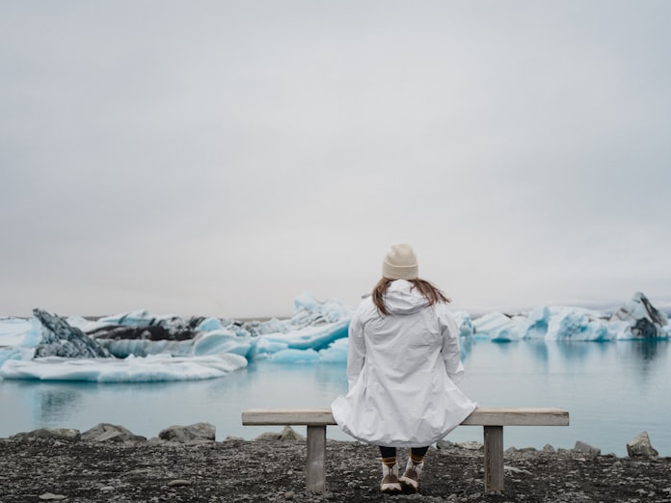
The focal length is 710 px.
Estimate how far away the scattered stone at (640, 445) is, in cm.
662.1
